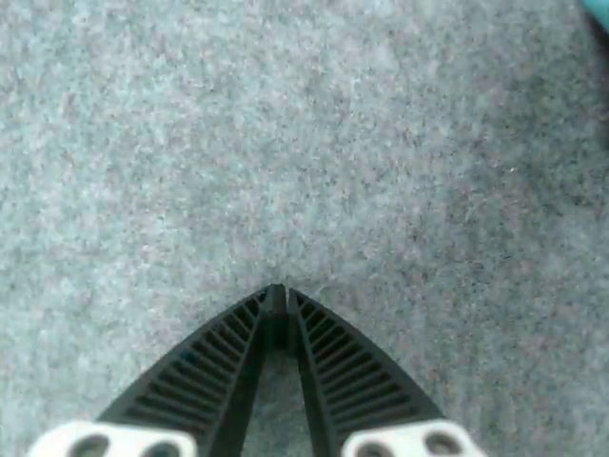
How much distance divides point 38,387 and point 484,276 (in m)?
0.143

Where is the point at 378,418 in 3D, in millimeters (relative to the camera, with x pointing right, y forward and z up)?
(12, 83, -36)

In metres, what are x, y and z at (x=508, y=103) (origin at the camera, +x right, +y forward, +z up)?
(0.064, 0.141, 0.041)

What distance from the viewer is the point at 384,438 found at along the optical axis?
0.247ft

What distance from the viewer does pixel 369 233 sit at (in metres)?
0.137

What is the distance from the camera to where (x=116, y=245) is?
13.7cm

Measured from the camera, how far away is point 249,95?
0.142m

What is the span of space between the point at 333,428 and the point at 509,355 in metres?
0.076

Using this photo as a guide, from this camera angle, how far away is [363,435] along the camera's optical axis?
75 millimetres

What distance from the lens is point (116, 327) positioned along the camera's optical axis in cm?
13.4

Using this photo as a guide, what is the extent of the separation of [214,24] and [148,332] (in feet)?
0.339

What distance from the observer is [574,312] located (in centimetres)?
13.3

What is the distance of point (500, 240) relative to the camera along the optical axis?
0.446ft

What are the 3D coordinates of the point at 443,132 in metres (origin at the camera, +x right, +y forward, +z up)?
(0.042, 0.140, 0.031)

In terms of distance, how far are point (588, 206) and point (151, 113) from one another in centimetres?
14.4

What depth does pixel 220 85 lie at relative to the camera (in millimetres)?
142

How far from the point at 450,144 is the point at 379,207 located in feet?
0.102

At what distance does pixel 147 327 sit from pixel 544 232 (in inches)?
5.05
